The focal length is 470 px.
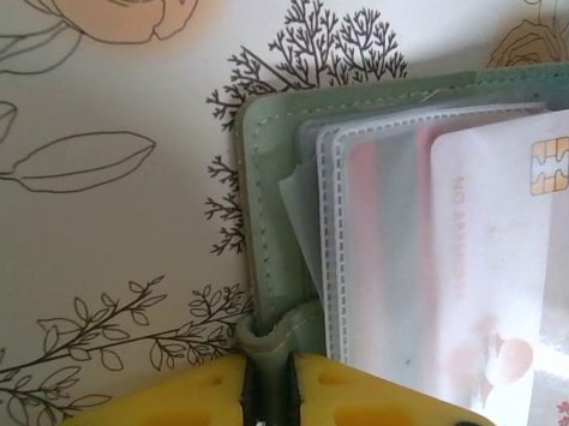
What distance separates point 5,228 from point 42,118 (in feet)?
0.054

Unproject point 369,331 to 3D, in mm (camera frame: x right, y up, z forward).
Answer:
(16, -23, 90)

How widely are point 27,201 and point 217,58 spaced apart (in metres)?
0.037

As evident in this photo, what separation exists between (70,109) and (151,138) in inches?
0.50

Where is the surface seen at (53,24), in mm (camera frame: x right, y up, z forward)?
(-31, 26, 61)

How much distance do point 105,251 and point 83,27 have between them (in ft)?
0.110

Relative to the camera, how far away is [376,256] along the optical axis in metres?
0.086

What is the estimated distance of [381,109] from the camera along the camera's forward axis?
9.0 cm

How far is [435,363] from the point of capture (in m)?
0.102

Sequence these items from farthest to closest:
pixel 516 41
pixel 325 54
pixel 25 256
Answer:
pixel 516 41, pixel 325 54, pixel 25 256

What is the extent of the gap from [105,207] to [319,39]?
0.048 m

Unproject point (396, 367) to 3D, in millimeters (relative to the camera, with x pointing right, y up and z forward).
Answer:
(23, -31, 96)

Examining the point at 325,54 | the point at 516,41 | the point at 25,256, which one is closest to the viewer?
the point at 25,256

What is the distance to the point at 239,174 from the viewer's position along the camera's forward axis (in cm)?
8.3

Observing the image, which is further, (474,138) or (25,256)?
(474,138)

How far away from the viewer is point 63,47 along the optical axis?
0.205 feet

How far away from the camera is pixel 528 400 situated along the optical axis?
4.74 inches

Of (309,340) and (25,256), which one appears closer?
(25,256)

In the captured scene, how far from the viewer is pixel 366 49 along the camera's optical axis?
92 millimetres

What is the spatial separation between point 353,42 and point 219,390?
0.221ft

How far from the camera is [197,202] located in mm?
80

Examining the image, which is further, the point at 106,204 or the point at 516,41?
the point at 516,41

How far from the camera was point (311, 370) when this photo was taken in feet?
0.268
